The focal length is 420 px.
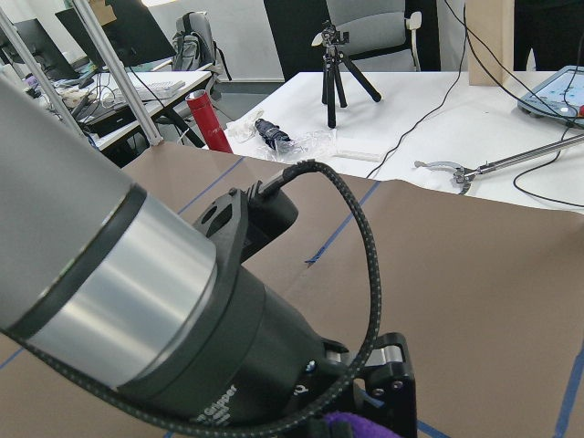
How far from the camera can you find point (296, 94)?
5.177 ft

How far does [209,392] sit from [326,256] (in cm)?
53.3

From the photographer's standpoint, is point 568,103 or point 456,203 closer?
point 456,203

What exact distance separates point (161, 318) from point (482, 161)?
931mm

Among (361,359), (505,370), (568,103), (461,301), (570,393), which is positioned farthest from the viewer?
(568,103)

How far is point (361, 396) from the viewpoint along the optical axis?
0.826 feet

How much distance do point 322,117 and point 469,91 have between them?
1.449 ft

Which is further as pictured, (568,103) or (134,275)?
(568,103)

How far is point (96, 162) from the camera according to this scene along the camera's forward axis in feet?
0.637

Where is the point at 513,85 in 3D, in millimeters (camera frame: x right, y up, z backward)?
(603, 363, -1154)

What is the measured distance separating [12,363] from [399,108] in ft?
3.733

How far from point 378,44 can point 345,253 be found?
5.747 ft

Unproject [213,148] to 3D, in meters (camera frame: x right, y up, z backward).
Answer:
(-0.242, 0.212, -1.290)

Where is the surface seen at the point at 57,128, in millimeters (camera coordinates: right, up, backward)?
(-105, 40, -188)

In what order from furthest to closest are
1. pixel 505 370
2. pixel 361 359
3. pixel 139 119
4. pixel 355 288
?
pixel 139 119 → pixel 355 288 → pixel 505 370 → pixel 361 359

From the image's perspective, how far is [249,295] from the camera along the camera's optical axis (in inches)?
8.92

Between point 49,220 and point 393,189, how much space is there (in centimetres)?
71.1

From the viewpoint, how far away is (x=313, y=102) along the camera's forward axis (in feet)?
4.839

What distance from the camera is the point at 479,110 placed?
1.125 metres

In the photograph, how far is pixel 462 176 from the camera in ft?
3.044

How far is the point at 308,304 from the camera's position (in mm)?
665

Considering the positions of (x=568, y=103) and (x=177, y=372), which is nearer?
(x=177, y=372)

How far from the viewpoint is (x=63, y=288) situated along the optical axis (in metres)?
0.176
